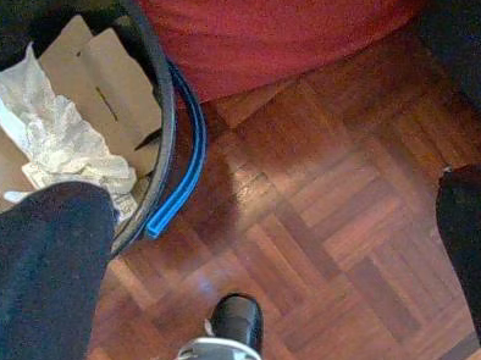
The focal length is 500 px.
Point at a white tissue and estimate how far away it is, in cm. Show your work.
Pixel: (62, 147)
Opposite edges: (25, 173), (87, 122)
Size in the image = sqrt((87 - 25)^2 + (173 - 122)^2) = 80 px
True size ≈ 8.1 cm
Depth = focal length * true size / size in the image = 500 * 8.1 / 80 = 50.6 cm
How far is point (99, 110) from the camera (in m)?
0.480
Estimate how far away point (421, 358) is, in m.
0.644
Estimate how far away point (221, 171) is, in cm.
64.6
